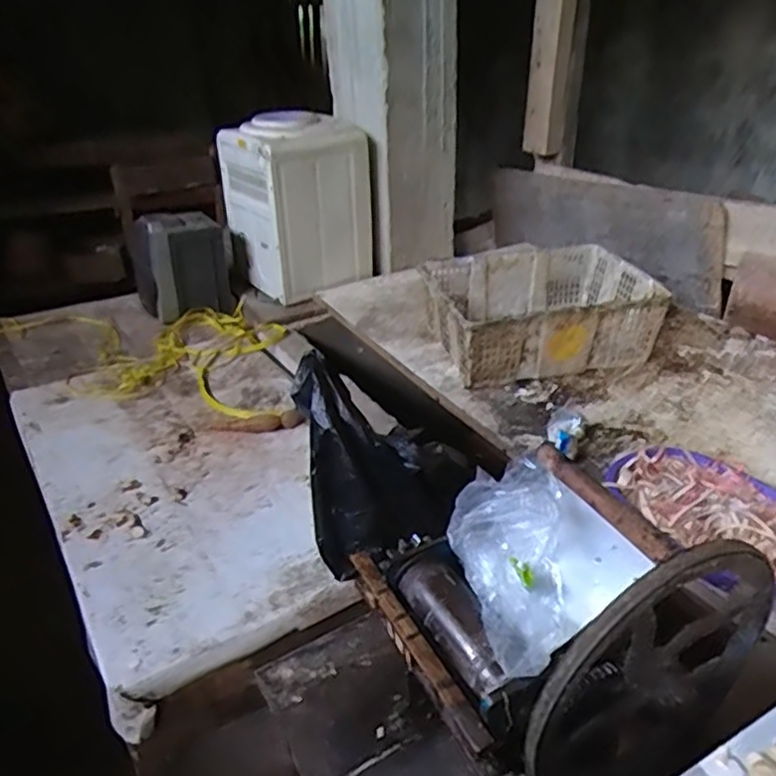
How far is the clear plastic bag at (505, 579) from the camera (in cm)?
59.1
